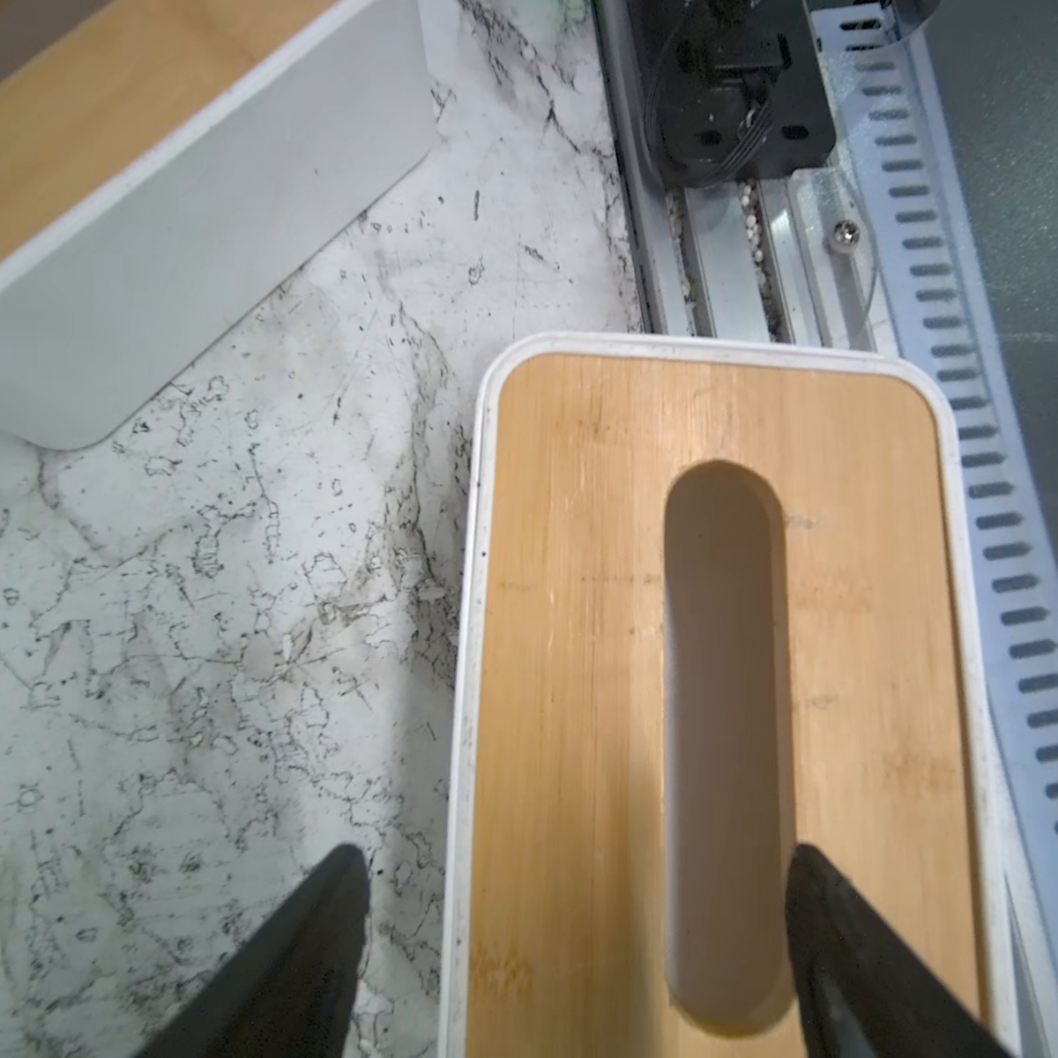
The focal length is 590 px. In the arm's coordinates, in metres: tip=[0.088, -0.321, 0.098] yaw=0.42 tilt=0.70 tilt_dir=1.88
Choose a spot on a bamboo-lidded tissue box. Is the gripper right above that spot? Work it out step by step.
Bamboo-lidded tissue box: at (666, 457)
Going straight down, the gripper lands at: (550, 826)
Error right in the picture ≈ 0.027 m
Error up in the picture ≈ 0.079 m
Picture right, in the arm's axes = (cos(yaw), sin(yaw)) = (cos(0.42), sin(0.42)) = (0.913, 0.408)
Picture up, in the arm's axes = (-sin(yaw), cos(yaw)) = (-0.408, 0.913)
Move = error right × picture right + error up × picture up = 0.027 × (0.913, 0.408) + 0.079 × (-0.408, 0.913) = (-0.008, 0.083) m
New position = tip + move = (0.088, -0.321) + (-0.008, 0.083) = (0.080, -0.238) m
Length of the move = √((-0.008)² + 0.083²) = 0.083 m
Lined up (within 0.02 m)? 0.083 ≥ 0.02, so no
